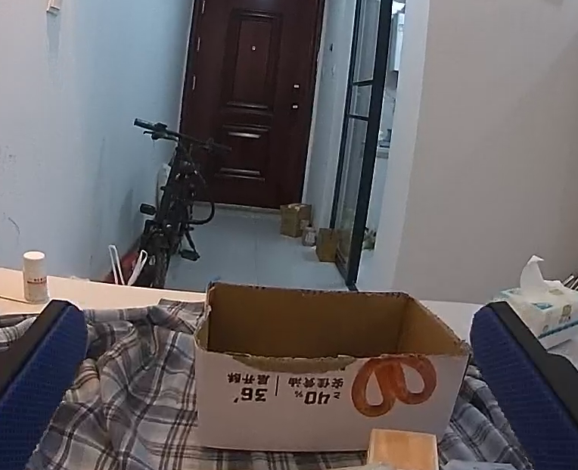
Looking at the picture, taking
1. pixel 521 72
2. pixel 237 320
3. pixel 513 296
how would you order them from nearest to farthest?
pixel 237 320 < pixel 513 296 < pixel 521 72

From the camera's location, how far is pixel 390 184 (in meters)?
1.848

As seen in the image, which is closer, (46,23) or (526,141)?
(46,23)

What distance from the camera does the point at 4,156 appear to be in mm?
1072

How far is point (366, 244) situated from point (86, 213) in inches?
65.10

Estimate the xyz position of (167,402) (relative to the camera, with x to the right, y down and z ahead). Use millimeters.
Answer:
(-108, 155, 395)

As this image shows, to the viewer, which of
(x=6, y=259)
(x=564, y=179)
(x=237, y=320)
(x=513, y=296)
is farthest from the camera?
(x=564, y=179)

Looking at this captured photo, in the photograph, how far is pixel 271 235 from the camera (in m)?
3.638

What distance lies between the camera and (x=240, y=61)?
397.8cm

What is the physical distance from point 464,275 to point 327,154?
2.029m

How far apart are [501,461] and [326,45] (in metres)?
3.910

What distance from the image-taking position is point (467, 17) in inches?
58.88

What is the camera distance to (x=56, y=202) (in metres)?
1.497

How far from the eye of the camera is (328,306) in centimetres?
45.5

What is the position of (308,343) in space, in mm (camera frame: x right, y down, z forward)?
(20, 111, 462)

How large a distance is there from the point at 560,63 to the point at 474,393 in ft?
5.539

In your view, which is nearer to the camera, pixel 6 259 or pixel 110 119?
pixel 6 259

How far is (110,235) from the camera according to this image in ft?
7.455

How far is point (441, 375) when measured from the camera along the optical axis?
344 mm

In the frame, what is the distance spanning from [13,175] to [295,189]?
10.825 ft

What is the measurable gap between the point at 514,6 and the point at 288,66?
276.4 centimetres

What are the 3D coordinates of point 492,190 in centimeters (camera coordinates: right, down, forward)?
(79.2, -15.5, 168.1)

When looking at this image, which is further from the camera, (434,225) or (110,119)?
(110,119)
